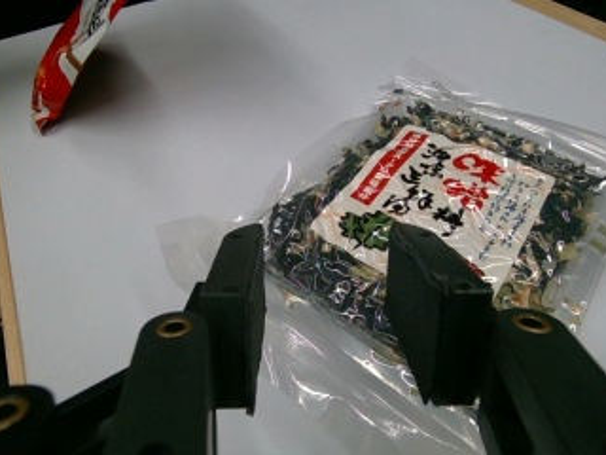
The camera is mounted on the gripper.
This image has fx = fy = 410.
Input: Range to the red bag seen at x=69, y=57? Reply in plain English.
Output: The estimated depth of the red bag seen at x=69, y=57 from the camera is 307mm.
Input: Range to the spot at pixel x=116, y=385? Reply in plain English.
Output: The estimated depth of the spot at pixel x=116, y=385 from the camera is 65mm.
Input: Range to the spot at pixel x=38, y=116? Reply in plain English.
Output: The estimated depth of the spot at pixel x=38, y=116 from the camera is 318mm.
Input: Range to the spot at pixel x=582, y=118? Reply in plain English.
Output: The estimated depth of the spot at pixel x=582, y=118 from the camera is 310mm.
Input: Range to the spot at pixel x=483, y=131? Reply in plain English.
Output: The estimated depth of the spot at pixel x=483, y=131 from the camera is 281mm.
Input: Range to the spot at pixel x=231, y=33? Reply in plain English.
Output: The estimated depth of the spot at pixel x=231, y=33 from the camera is 411mm.
